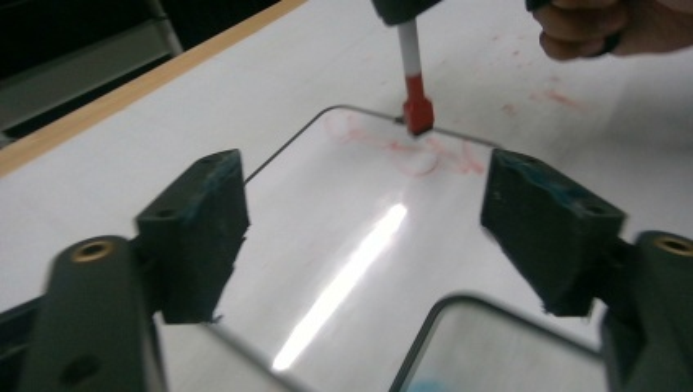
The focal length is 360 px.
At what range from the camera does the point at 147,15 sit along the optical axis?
1.323m

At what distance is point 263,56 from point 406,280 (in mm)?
346

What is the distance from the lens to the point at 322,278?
201mm

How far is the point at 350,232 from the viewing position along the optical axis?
22.2 cm

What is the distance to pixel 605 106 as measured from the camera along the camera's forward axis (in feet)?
0.935

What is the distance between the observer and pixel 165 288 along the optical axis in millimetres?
76

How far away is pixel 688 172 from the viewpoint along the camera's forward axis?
0.228 metres

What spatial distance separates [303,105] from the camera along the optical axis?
1.111ft

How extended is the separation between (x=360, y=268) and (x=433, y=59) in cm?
26.5

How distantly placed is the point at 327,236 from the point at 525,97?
21.8cm

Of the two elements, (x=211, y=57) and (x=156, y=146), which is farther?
(x=211, y=57)

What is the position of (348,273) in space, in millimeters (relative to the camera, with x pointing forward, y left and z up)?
(202, -1, -44)

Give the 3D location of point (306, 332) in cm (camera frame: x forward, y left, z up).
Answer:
(18.0, 2.1, -6.9)

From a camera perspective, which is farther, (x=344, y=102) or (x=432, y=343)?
(x=344, y=102)

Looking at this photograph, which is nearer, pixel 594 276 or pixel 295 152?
pixel 594 276

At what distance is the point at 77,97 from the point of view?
134.3 centimetres

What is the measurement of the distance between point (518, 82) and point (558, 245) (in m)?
0.291

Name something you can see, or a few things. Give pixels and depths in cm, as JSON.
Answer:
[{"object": "marker", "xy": [414, 77], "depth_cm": 20.7}]
